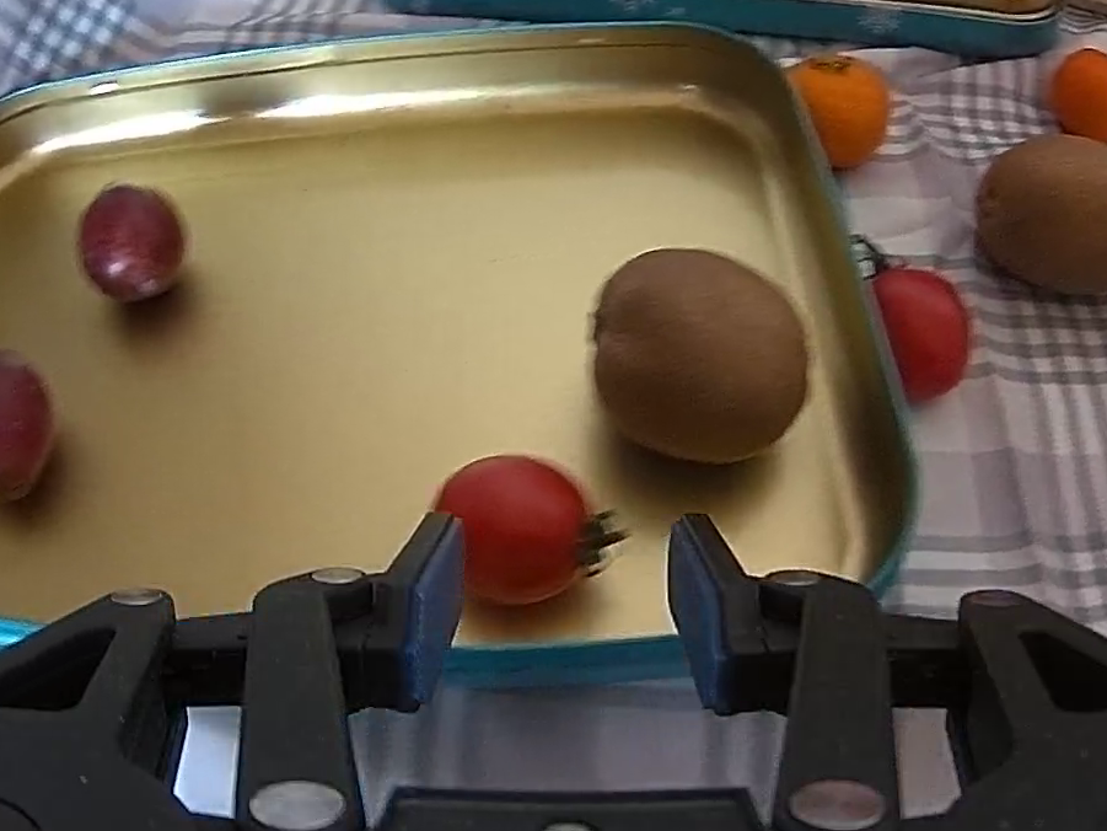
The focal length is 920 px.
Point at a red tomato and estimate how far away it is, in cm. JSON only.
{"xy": [517, 530], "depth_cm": 19.5}
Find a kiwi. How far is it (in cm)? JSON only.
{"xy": [702, 354], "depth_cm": 20.5}
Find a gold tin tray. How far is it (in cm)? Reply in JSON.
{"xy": [343, 161], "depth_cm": 30.5}
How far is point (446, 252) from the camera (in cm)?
27.9
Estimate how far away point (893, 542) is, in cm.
19.0
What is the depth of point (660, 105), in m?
0.316
